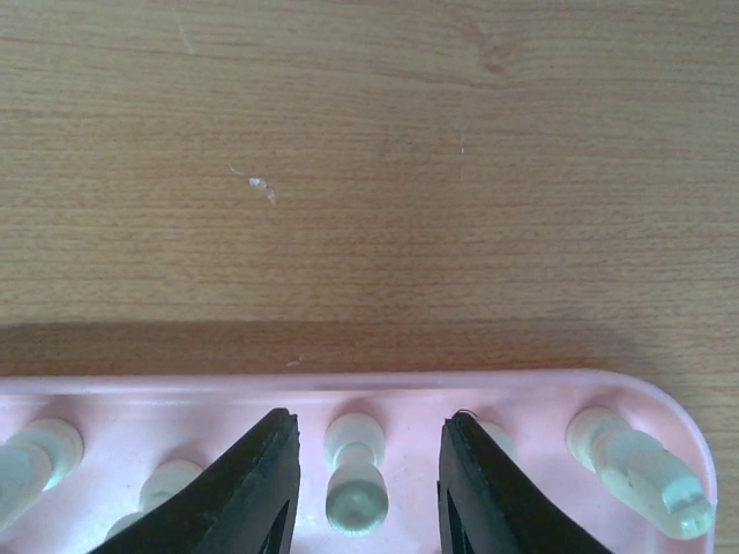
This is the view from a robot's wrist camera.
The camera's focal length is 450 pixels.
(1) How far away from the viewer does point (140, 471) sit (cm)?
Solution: approx. 12.0 cm
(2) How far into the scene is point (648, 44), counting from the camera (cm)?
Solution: approx. 11.9 cm
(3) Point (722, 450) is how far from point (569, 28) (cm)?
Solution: approx. 12.9 cm
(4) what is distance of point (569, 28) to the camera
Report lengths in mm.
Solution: approx. 118 mm
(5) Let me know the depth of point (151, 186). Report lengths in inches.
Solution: approx. 4.6 in
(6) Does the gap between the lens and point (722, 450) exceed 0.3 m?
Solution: no
